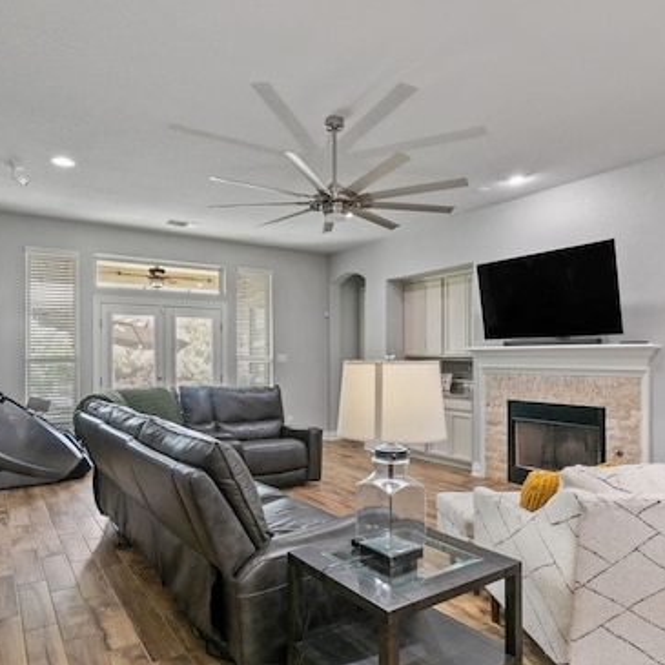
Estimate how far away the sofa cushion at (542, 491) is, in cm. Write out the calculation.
Edge pixels: (534, 470), (534, 512)
True span ≈ 17.3 cm
Span in pixels = 512 - 470 = 42 px
Focal length ≈ 530 px
Depth = focal length * true span / span in pixels = 530 * 17.3 / 42 = 218.3 cm
